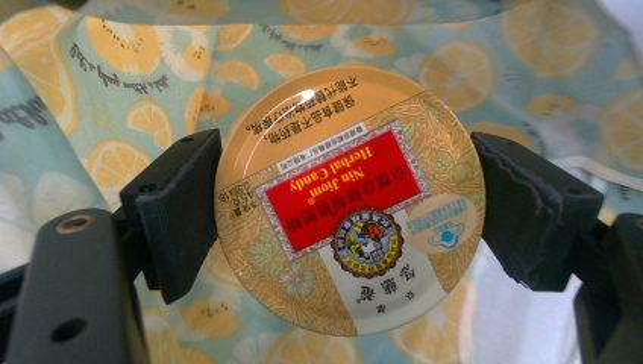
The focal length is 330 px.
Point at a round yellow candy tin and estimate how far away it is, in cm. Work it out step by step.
Location: (349, 188)
Edge pixels: (216, 200), (484, 200)
Apparent span = 484 - 216 = 268 px
Physical span ≈ 6.5 cm
Depth = focal length * physical span / apparent span = 330 * 6.5 / 268 = 8.0 cm
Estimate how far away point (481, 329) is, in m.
0.17
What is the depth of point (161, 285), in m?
0.07
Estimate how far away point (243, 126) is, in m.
0.08
